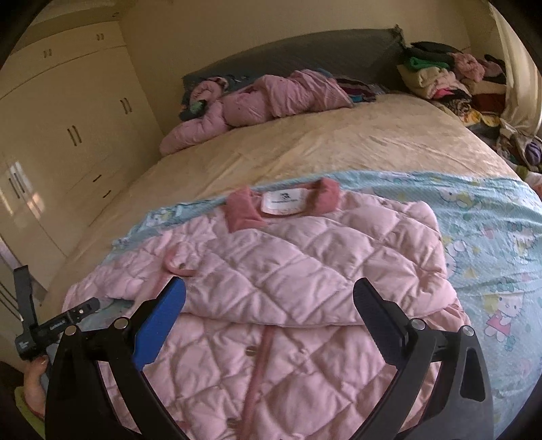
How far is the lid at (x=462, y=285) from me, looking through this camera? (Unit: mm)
No lid in this image
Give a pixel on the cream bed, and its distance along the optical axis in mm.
(x=305, y=149), 676 mm
